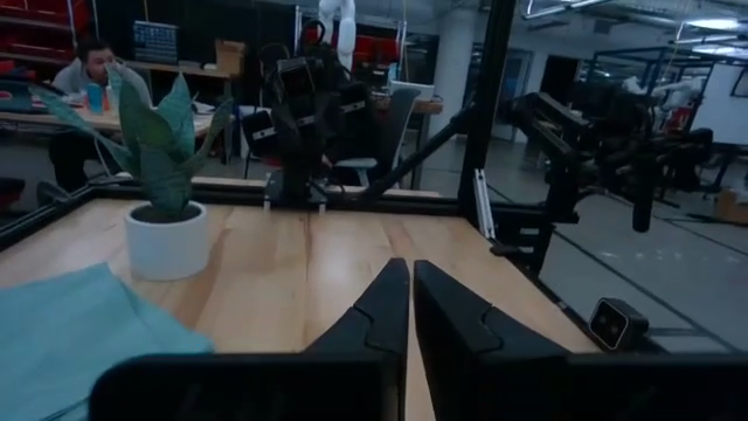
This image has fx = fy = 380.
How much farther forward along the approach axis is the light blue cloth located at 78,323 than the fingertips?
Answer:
20.3 centimeters
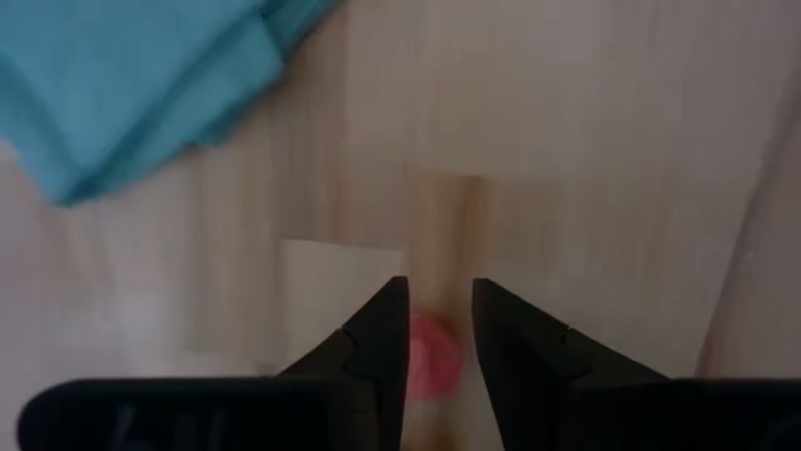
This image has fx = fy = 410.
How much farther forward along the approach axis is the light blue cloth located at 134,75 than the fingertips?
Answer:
2.1 centimeters
